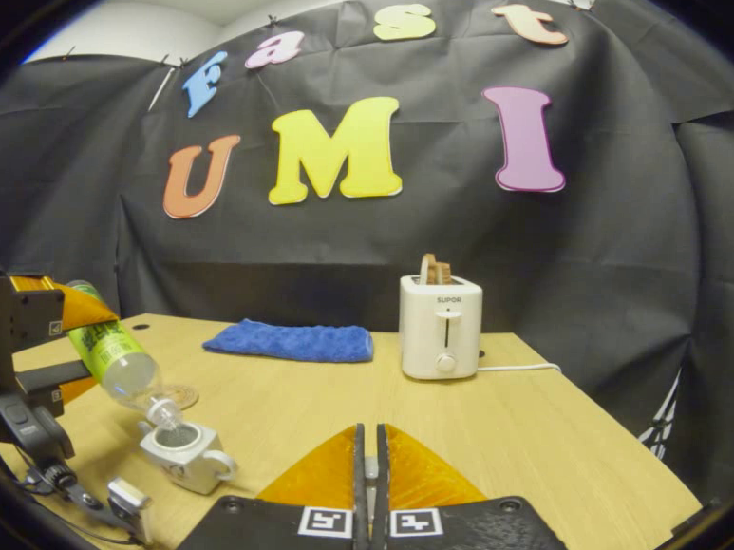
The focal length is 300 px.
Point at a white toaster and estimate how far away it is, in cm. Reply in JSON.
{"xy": [442, 328], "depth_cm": 43.1}
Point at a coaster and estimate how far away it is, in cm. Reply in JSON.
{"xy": [180, 394], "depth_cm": 34.7}
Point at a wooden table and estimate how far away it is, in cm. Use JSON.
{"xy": [525, 438], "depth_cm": 27.2}
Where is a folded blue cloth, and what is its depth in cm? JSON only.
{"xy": [289, 341], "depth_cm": 58.4}
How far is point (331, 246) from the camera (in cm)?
67.6
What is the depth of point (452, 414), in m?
0.345
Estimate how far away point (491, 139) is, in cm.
53.2
